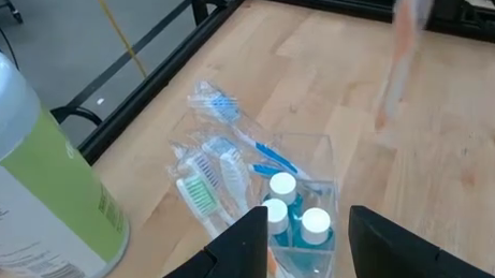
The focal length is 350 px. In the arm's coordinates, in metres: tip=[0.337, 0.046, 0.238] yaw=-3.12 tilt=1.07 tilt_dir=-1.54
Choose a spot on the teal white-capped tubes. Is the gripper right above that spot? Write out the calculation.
Teal white-capped tubes: at (294, 215)
Going straight down, the gripper lands: below the image
Error right in the image ≈ 0.005 m
Error up in the image ≈ 0.096 m
Image right, in the arm's axes = (cos(yaw), sin(yaw)) = (cos(-3.12), sin(-3.12)) = (-1.000, -0.022)
Image up, in the arm's axes = (-sin(yaw), cos(yaw)) = (0.022, -1.000)
Move = error right × image right + error up × image up = 0.005 × (-1.000, -0.022) + 0.096 × (0.022, -1.000) = (-0.003, -0.096) m
Goal = tip + move = (0.337, 0.046) + (-0.003, -0.096) = (0.334, -0.050) m
Distance to move = √((-0.003)² + (-0.096)²) = 0.096 m
Lined up (within 0.02 m)? 0.096 ≥ 0.02, so no
